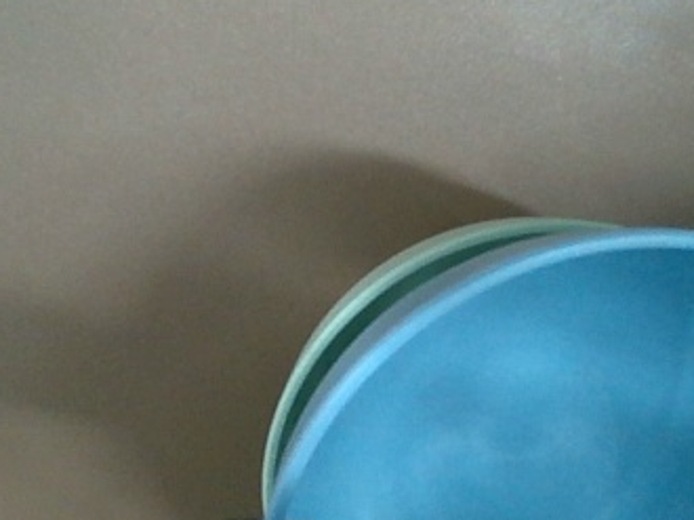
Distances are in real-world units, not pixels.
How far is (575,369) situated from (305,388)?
2.62 inches

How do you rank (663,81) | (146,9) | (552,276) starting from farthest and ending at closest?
(663,81)
(146,9)
(552,276)

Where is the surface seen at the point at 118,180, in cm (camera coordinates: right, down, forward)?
(-6.3, -2.2, 22.4)

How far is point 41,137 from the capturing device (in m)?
0.22

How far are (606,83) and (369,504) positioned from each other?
13.3 centimetres

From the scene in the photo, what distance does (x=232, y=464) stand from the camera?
249mm

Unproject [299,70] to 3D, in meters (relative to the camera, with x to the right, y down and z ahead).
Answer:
(-0.013, -0.051, 0.222)

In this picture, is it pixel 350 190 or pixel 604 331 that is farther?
pixel 350 190

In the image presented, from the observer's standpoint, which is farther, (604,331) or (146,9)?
(146,9)

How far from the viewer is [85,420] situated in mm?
240

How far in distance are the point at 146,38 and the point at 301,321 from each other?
0.09 m

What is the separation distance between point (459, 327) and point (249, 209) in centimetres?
7.3

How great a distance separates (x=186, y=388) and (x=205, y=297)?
2.9cm

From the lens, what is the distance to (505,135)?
23.3 centimetres

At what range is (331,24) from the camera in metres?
0.22

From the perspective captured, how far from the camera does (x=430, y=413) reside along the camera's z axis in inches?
7.86

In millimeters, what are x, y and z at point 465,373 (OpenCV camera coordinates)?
(29, 28, 198)

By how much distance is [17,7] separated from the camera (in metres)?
0.21

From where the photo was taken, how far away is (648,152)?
238 millimetres

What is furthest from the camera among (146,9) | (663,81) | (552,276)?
(663,81)

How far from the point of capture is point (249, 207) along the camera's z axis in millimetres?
230

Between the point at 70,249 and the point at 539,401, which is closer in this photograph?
the point at 539,401
